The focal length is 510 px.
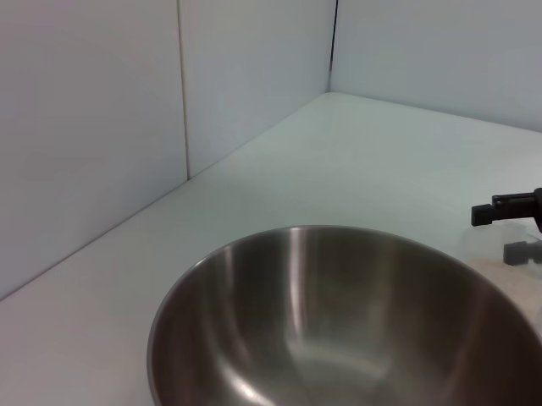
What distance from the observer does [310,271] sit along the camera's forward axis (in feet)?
1.281

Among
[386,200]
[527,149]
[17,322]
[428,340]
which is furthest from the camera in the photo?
[527,149]

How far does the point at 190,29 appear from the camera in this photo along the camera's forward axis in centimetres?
53.2

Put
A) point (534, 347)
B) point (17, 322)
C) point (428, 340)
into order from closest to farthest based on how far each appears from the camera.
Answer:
point (534, 347), point (428, 340), point (17, 322)

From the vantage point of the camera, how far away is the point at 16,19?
366 mm

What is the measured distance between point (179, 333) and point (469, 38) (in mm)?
644

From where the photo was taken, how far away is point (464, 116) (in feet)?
2.650

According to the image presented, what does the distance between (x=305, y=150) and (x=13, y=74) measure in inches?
15.66

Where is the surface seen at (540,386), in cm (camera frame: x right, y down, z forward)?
(15.2, 10.0, 28.6)

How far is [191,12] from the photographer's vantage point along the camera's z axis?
525 millimetres

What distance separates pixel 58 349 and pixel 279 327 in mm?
167

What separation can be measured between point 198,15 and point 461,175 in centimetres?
36.7

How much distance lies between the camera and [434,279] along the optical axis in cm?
36.4

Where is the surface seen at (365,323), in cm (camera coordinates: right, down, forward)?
(7.6, 9.0, 39.1)

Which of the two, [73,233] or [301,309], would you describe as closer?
[301,309]

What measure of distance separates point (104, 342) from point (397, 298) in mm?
225

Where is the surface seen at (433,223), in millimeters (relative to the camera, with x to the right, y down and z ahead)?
(178, 20, 549)

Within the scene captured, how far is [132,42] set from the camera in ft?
1.538

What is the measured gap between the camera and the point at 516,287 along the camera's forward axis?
0.465 metres

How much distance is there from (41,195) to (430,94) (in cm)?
61.1

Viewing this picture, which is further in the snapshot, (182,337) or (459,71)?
(459,71)

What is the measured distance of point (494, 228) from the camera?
0.544 metres

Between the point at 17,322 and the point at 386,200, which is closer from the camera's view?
the point at 17,322
